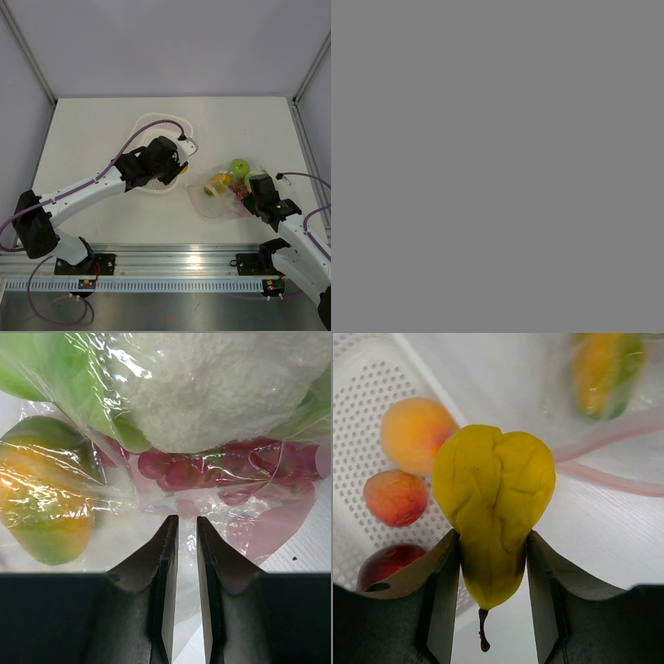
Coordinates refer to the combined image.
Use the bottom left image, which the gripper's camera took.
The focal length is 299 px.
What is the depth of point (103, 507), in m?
0.226
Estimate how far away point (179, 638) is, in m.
0.243
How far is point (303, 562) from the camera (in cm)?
18.0
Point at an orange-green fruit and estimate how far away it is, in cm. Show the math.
Position in the image: (43, 497)
Opposite edges: (0, 439), (91, 530)
Apparent span = sqrt((91 - 0)^2 + (530 - 439)^2) = 129 px
True span ≈ 8.0 cm
Depth = focal length * true span / apparent span = 299 * 8.0 / 129 = 18.5 cm
